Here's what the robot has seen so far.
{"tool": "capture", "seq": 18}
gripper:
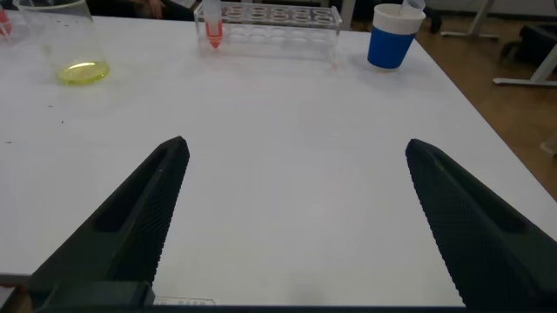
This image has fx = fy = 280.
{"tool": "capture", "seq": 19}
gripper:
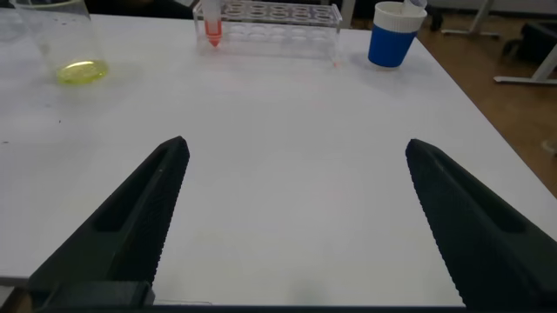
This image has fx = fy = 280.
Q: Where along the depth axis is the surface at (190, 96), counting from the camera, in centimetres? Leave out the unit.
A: 40.1
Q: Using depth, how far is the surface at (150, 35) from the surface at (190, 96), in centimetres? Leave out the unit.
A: 24.3
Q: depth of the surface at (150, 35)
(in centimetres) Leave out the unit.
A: 54.5
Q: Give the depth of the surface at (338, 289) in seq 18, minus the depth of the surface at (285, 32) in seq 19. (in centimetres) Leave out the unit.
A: -24.7
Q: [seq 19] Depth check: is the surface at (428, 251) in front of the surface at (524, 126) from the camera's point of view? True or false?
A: True
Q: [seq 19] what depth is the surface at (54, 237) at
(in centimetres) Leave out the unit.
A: 24.0
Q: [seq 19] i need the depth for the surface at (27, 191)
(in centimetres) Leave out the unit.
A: 27.2
